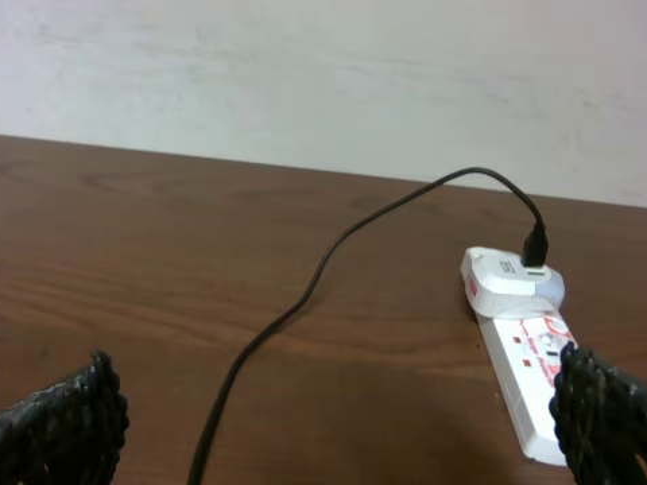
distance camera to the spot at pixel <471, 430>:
27.5 cm
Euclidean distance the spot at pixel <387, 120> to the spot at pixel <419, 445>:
41.8 cm
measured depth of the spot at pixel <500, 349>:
31.2 cm
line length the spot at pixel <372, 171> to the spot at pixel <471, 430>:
40.1 cm
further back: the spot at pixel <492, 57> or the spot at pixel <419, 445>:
the spot at pixel <492, 57>
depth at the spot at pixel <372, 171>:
61.1 cm
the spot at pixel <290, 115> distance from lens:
57.8 cm
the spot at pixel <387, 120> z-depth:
57.1 cm
